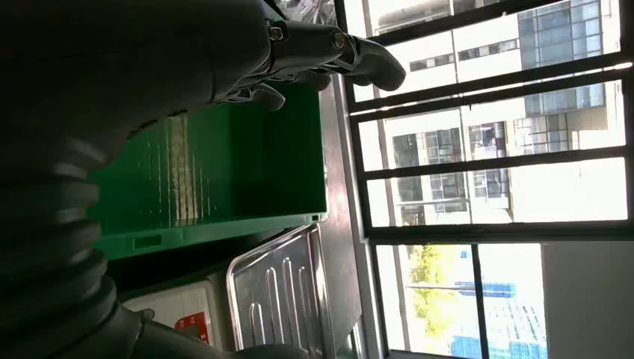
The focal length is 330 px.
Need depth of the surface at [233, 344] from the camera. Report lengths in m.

About 0.336 meters

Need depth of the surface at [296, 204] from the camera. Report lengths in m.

About 0.540 meters

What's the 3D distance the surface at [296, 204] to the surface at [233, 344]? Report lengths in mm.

About 249 millimeters

